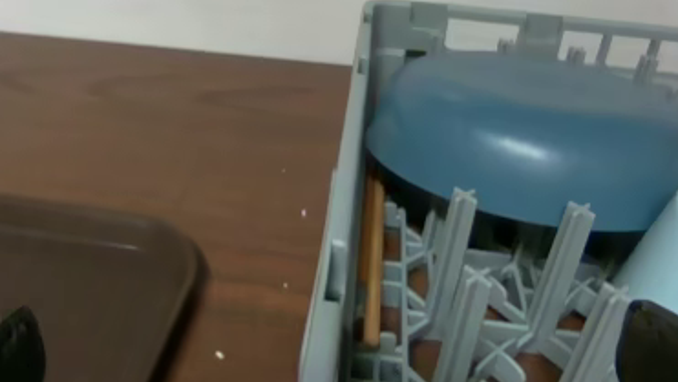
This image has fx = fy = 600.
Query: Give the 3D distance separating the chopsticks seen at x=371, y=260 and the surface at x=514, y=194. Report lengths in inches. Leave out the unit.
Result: 3.4
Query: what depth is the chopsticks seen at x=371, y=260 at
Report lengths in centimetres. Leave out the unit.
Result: 33.3
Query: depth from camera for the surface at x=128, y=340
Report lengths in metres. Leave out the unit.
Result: 0.304
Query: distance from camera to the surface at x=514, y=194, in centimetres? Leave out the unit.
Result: 29.1
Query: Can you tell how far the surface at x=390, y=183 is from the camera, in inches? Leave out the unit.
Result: 16.3
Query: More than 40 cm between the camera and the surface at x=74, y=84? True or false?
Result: true
